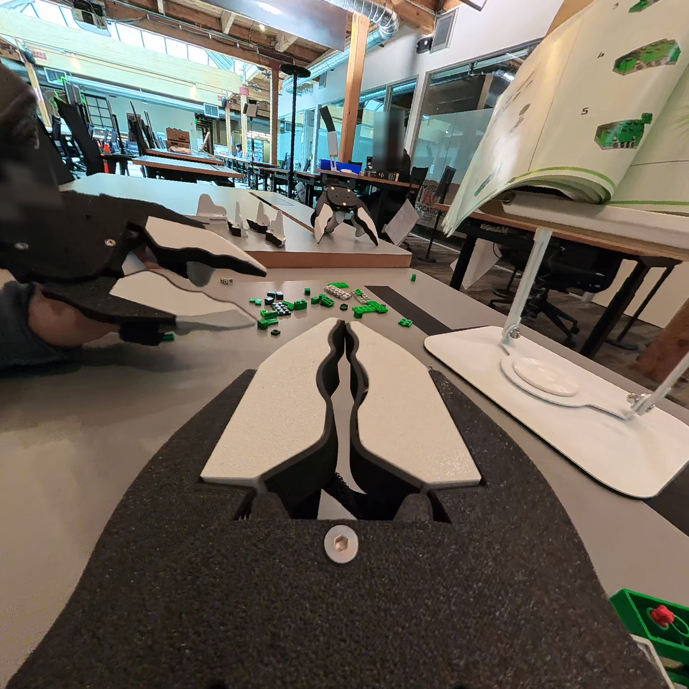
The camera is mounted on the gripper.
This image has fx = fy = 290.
Of the instruction booklet at <581, 123> and the loose bricks at <298, 304>, the one nearer the lens is the instruction booklet.
From the lens, the surface at <203, 187> is about 49.5 inches away.
Of the surface at <345, 156> and the surface at <385, 448>, the more distant from the viewpoint is the surface at <345, 156>.
As far as I can tell, the surface at <646, 358> is 69.8 inches from the camera.
